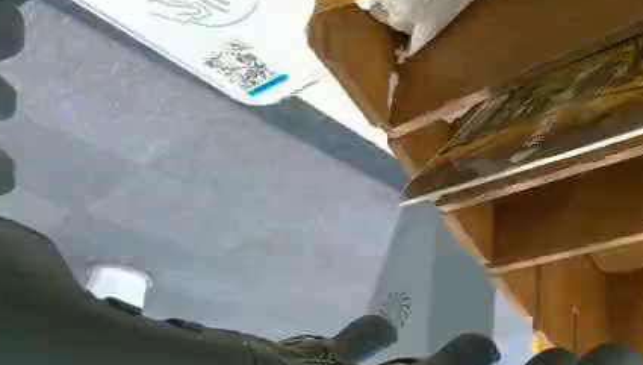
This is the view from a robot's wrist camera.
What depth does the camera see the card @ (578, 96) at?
Around 0.11 m.

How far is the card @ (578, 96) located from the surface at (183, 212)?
Around 2.31 m.

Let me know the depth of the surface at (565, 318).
Around 0.20 m.

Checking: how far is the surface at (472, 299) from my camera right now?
Around 1.35 m.

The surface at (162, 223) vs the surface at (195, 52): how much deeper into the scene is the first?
Around 2.22 m.

